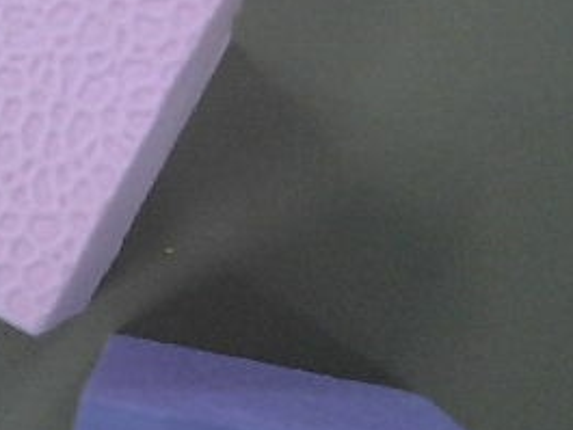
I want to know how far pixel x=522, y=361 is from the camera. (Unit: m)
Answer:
0.203
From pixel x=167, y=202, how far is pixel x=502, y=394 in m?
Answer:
0.074
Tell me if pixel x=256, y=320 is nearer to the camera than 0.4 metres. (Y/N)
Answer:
Y
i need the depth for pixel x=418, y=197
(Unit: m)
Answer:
0.201
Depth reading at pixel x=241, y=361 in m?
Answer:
0.190
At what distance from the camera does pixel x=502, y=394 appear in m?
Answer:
0.202
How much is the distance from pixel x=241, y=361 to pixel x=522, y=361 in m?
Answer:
0.054
